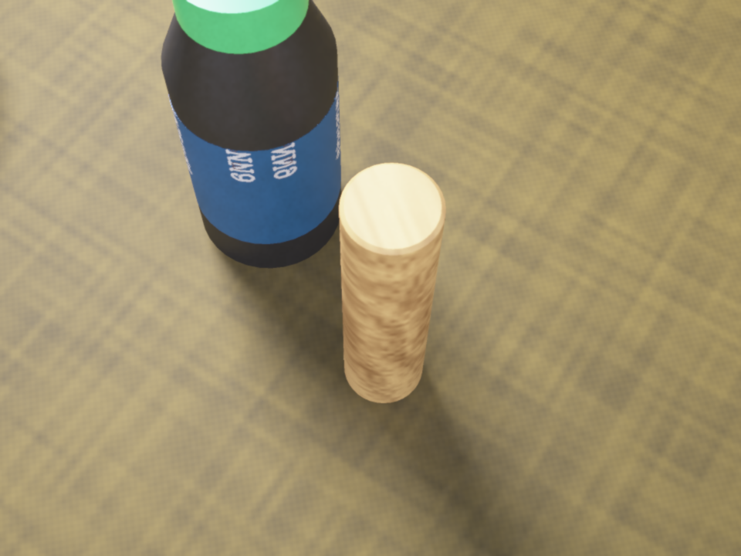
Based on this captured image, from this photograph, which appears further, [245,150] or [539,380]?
[539,380]

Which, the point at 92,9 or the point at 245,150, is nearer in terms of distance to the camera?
the point at 245,150

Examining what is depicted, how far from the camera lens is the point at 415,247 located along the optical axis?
207 mm

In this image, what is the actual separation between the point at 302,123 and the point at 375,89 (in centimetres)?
9.1

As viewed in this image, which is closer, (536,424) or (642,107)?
(536,424)

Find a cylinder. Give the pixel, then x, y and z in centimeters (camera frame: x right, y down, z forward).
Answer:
[388,276], at (0.4, 0.0, 21.6)

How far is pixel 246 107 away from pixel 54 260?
0.099 m

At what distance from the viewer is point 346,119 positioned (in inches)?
12.89

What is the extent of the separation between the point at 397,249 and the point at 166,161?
0.135m

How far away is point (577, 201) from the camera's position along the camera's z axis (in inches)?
12.39

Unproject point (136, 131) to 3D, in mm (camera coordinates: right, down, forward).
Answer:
(-73, -46, 324)

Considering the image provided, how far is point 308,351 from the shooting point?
29.2cm

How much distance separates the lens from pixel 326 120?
25.6 centimetres

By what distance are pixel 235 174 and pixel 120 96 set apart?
3.57 inches

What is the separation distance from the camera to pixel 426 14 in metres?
0.347

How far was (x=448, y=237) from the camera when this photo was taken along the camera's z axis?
12.15 inches

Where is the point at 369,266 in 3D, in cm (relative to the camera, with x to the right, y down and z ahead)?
(0.0, -0.2, 21.4)

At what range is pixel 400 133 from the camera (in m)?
0.325
